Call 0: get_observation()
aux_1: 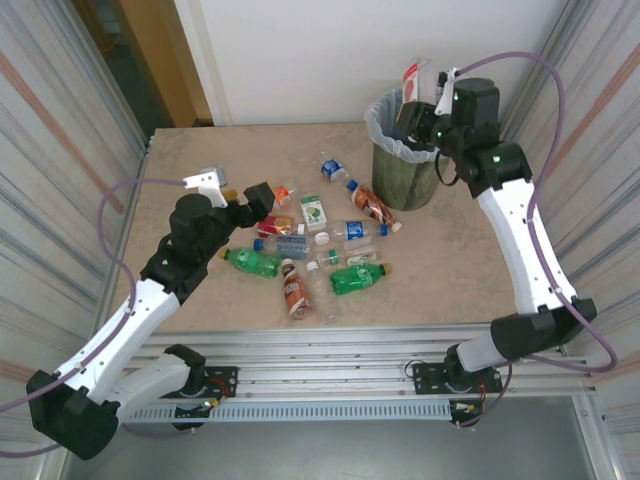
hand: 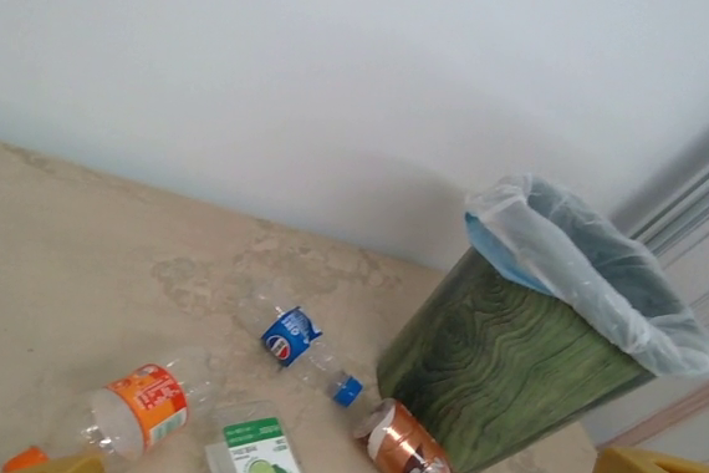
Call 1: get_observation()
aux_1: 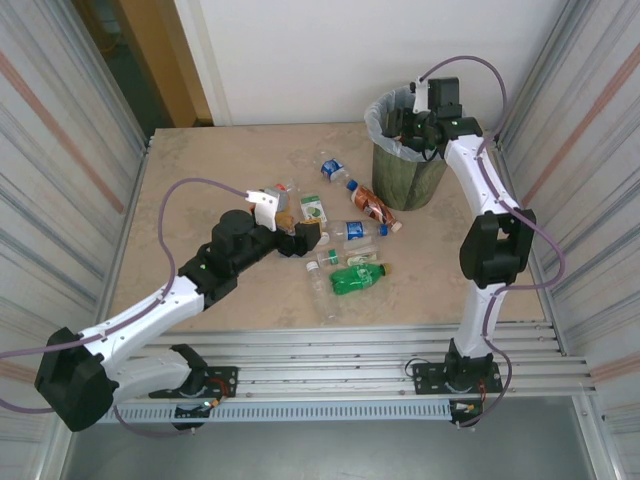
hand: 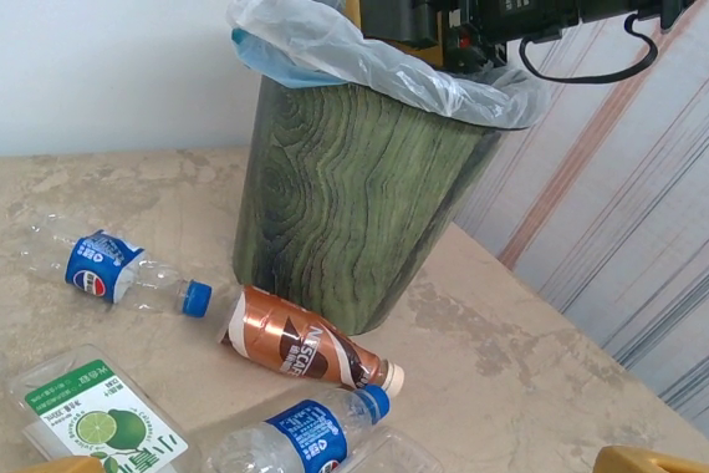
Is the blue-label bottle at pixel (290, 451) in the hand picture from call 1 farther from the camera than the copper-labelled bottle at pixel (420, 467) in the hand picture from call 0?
No.
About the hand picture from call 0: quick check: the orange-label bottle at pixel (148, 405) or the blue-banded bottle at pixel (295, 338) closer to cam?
The orange-label bottle.
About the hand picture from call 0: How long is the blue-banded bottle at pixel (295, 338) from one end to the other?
15.5 centimetres.
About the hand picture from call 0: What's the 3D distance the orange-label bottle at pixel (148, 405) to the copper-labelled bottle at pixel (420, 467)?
25.2 centimetres.
